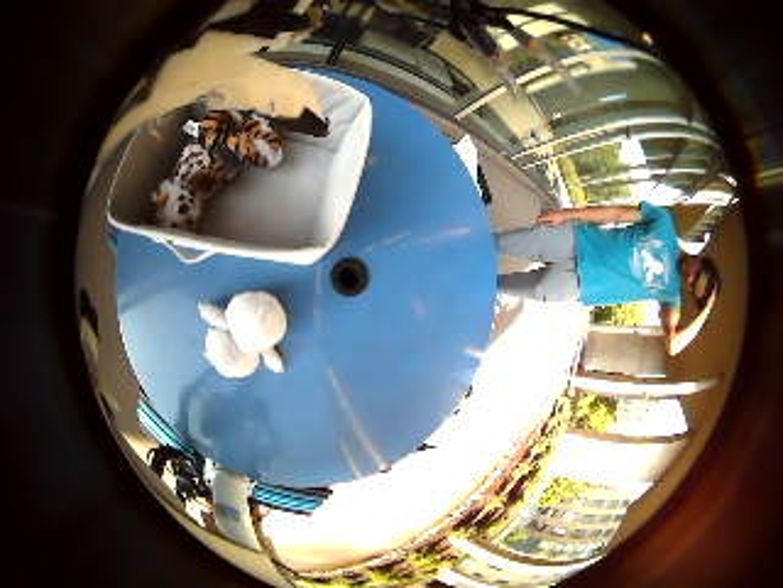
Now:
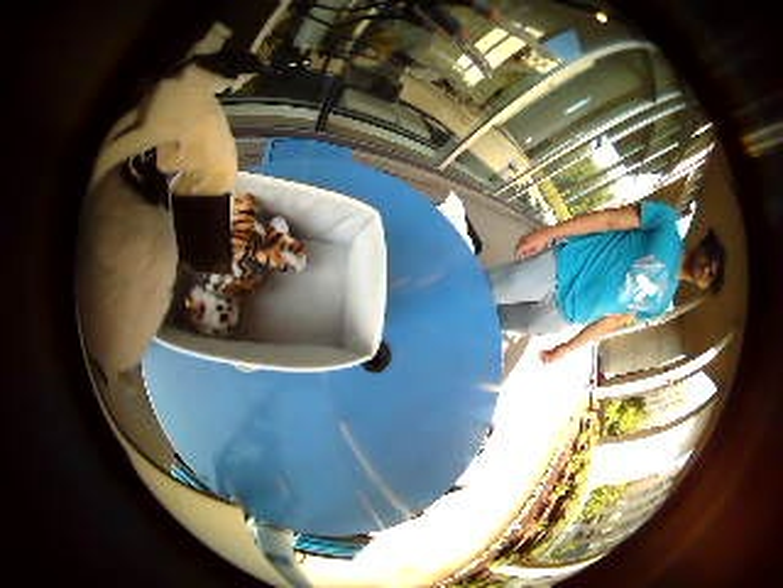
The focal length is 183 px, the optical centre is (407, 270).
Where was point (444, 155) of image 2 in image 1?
[463, 105]
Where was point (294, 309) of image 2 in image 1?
[263, 210]
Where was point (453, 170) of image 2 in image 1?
[471, 121]
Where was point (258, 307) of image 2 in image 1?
[225, 207]
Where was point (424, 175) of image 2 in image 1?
[440, 121]
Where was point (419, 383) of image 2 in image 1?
[398, 319]
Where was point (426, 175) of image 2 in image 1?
[442, 121]
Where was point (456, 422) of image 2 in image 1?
[435, 373]
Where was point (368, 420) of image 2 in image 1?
[333, 352]
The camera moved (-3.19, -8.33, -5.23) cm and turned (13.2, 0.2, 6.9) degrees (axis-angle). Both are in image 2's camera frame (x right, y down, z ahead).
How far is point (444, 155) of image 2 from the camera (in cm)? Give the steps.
In image 1: (463, 105)
Lens distortion: too large to triangulate
Estimated depth ≈ 159.6 cm
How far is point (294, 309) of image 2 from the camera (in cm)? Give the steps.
In image 1: (263, 210)
Lens distortion: too large to triangulate
Estimated depth ≈ 29.9 cm
